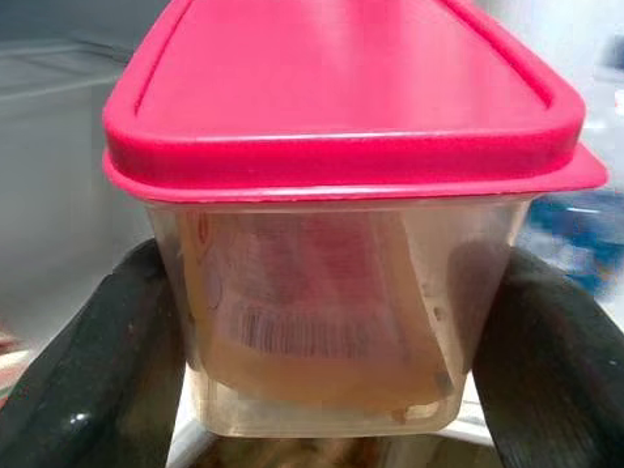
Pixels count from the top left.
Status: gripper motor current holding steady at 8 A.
Question: For this photo, is the point at (538, 305) or the point at (594, 17) closer to the camera? Answer in JSON.
Answer: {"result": "point at (538, 305)"}

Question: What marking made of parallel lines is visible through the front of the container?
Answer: A barcode is visible on the package inside the container.

Question: So how far away from us is the pink lid near (339, 94) in this picture in m? Answer in JSON.
Answer: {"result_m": 0.070}

Question: How far does the camera sit from the point at (459, 18) in m? Answer in JSON.
Answer: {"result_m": 0.102}

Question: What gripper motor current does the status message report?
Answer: The status message reports a gripper motor current of 8 A.

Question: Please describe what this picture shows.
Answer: The picture shows a translucent plastic container with a bright pink lid, holding a printed package and positioned between two dark gripper fingers against a blurred background.

Question: Is the point at (217, 401) nearer than 0.057 metres to the camera or not? Answer in JSON.
Answer: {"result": false}

